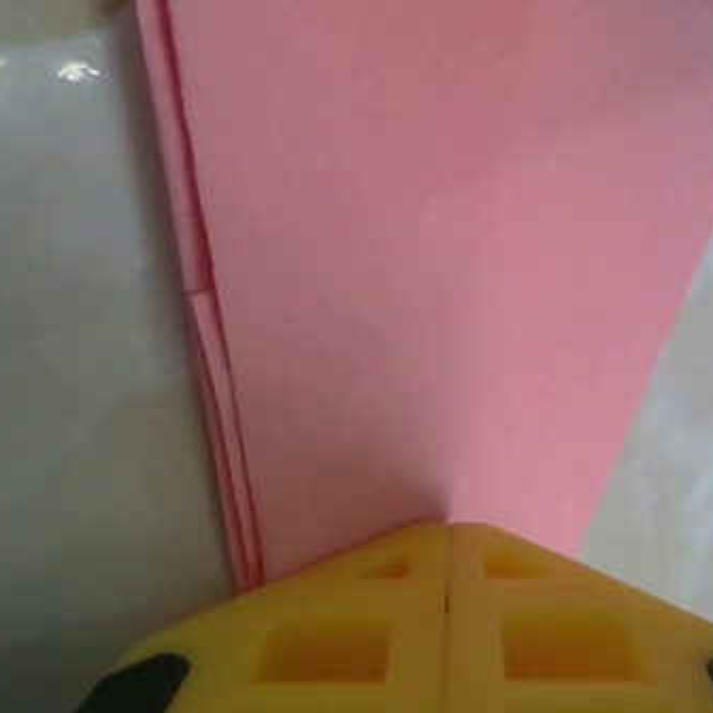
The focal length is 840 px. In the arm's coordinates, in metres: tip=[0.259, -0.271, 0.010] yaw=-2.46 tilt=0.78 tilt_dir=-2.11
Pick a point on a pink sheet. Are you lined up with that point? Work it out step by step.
Pink sheet: at (456, 86)
Going straight down, the gripper lands at: (437, 562)
Gap right in the image ~ 0.002 m
Gap up in the image ~ 0.053 m
Image right, in the arm's axes = (cos(yaw), sin(yaw)) = (cos(-2.46), sin(-2.46)) = (-0.777, -0.630)
Image up, in the arm's axes = (-sin(yaw), cos(yaw)) = (0.630, -0.777)
Move = gap right * image right + gap up * image up = 0.002 * (-0.777, -0.630) + 0.053 * (0.630, -0.777) = (0.032, -0.042) m
Goal = tip + move = (0.259, -0.271) + (0.032, -0.042) = (0.291, -0.313) m
Length of the move = sqrt(0.032**2 + (-0.042)**2) = 0.053 m
Lined up (within 0.02 m)? 0.053 >= 0.02, so no
